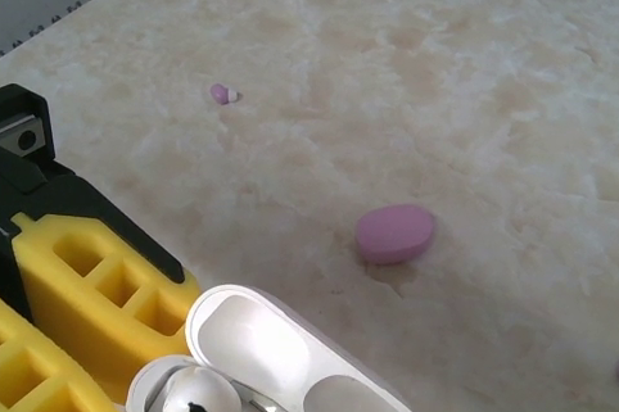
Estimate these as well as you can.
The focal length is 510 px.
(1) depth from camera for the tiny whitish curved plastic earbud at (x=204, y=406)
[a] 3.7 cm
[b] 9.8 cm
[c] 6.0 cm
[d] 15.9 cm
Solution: [b] 9.8 cm
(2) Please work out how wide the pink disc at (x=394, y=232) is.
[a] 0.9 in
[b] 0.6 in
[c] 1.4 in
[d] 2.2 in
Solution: [d] 2.2 in
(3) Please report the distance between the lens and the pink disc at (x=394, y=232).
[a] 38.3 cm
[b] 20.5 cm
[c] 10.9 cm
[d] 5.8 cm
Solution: [a] 38.3 cm
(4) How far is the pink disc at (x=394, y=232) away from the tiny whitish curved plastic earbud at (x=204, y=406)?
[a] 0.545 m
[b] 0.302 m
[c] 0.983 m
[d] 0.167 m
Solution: [b] 0.302 m
